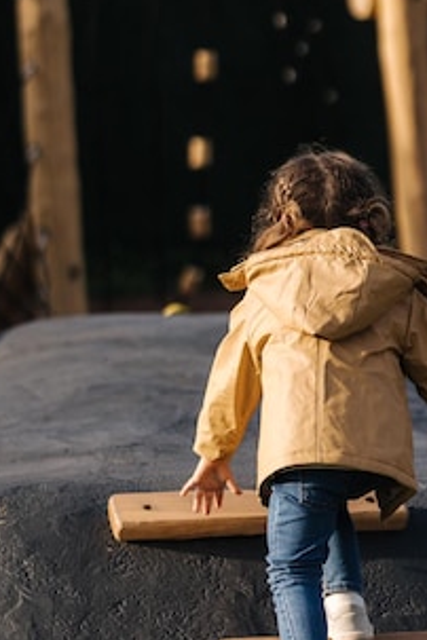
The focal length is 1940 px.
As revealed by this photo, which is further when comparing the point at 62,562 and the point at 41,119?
the point at 41,119

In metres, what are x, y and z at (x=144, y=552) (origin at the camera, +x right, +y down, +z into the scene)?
(-0.18, 0.59, 4.92)

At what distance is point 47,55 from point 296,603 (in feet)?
26.1

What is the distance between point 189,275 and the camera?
1441cm

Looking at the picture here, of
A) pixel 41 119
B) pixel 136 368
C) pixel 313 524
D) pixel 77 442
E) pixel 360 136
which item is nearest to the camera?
pixel 313 524

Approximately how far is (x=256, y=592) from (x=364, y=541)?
375 mm

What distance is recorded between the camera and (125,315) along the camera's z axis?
865 cm

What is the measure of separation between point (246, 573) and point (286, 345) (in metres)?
0.70

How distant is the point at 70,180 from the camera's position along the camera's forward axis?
11.9 m

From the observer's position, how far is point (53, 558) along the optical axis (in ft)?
16.1

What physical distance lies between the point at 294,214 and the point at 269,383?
0.44 metres

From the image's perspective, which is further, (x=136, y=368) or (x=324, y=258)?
(x=136, y=368)

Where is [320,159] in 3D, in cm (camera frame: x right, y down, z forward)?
(26, -39, 471)

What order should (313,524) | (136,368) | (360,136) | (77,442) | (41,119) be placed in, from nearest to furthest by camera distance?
(313,524) → (77,442) → (136,368) → (41,119) → (360,136)

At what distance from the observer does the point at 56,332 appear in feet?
27.4

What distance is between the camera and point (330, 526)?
175 inches

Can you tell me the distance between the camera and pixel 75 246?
11.9m

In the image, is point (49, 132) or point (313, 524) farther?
point (49, 132)

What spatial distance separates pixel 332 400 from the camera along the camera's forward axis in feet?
14.4

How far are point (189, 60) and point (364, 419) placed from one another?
1249cm

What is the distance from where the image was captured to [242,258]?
4896mm

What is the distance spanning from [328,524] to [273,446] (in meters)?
0.22

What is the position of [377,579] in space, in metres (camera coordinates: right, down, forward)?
(0.42, 0.67, 4.97)
